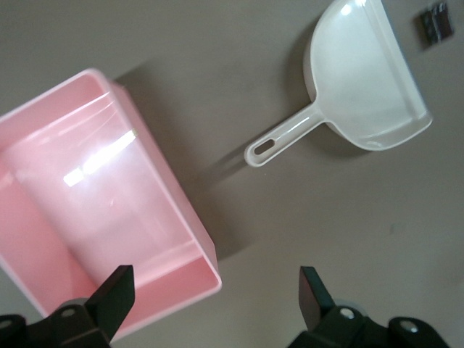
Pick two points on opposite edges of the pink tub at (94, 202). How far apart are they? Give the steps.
Actual size ~ 32.0 cm
Opposite edges: (23, 105), (146, 324)
Size in pixels = sqrt((146 - 23)**2 + (324 - 105)**2) = 251 px
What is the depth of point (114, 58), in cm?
40.1
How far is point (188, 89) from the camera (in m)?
0.42
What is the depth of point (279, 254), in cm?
48.6
